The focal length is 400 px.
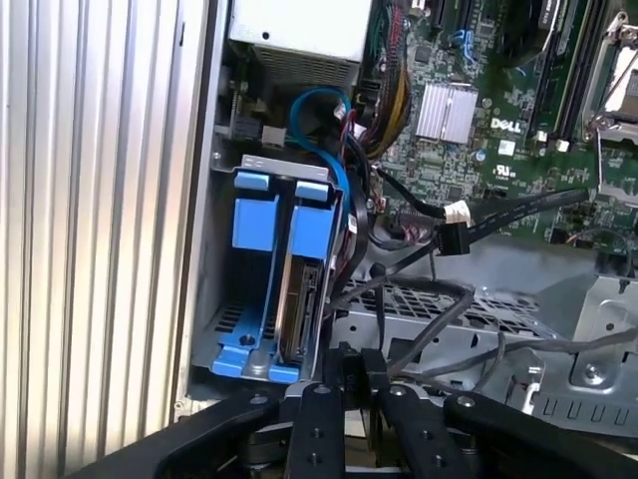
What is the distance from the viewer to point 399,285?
1.159 feet

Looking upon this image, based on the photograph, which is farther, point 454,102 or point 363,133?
point 454,102

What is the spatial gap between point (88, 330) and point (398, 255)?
304 mm

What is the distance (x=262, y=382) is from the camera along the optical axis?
224mm

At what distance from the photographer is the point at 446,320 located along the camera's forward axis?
0.919ft

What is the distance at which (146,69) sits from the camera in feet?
1.102

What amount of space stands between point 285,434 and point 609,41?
38.6cm

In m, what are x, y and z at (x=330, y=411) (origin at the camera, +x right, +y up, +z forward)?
(0.003, -0.044, 0.103)

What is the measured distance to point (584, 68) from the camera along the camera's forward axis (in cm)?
31.4

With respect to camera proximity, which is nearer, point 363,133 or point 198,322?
point 198,322

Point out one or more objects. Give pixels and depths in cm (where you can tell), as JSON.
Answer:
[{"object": "grey metal drive cage", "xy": [419, 304], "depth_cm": 31.5}, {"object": "pale plug", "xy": [454, 222]}]

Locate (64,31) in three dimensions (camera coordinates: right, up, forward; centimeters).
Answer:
(-21.5, 17.8, 32.7)

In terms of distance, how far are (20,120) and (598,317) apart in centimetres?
49.1

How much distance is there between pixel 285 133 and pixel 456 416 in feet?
0.646

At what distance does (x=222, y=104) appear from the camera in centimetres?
19.9

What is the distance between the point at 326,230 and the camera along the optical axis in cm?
20.7

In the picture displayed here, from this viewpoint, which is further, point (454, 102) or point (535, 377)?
point (454, 102)

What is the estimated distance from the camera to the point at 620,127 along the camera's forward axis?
322 mm
